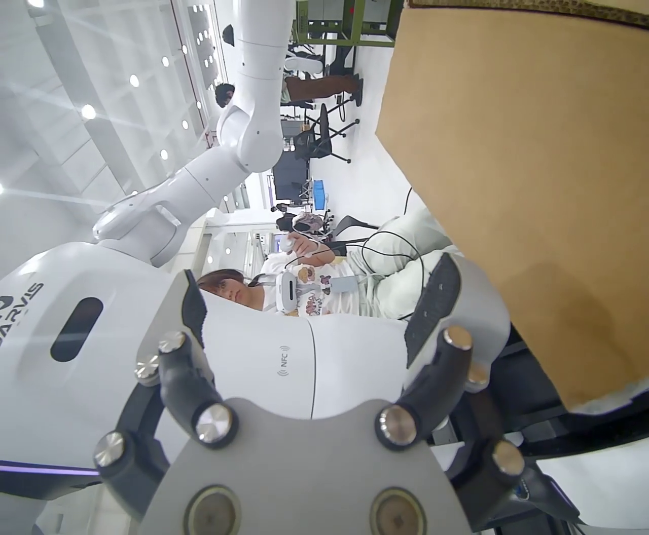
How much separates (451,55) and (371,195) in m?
2.41

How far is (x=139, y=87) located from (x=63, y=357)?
20.204 feet

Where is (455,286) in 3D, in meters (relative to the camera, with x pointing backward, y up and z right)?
(-0.082, -0.010, 0.048)

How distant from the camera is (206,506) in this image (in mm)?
45

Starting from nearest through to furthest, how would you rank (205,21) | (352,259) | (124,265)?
(124,265) < (352,259) < (205,21)

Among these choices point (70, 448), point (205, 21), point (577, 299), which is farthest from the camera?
point (205, 21)

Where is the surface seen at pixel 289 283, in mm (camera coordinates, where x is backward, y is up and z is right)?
(-985, -103, -115)

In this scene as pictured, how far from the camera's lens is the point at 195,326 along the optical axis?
97 mm

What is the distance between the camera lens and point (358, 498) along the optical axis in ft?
0.15

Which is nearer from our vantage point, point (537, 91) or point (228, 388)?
point (537, 91)

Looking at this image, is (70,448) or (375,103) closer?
(70,448)

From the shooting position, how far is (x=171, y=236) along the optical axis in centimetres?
46.5

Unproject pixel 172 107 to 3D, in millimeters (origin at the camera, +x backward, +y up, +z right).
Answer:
(-5167, 3347, -3206)

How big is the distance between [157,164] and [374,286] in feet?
19.71

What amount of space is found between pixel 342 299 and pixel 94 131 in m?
5.26

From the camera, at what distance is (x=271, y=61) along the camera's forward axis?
361mm

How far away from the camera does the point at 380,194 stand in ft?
7.37

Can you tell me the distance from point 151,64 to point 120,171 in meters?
2.20

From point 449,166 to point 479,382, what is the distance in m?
0.14

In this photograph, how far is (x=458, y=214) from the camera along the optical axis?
0.16m

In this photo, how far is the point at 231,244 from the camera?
650.5 cm

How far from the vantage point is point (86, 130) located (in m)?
3.68

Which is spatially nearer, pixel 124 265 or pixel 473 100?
pixel 473 100
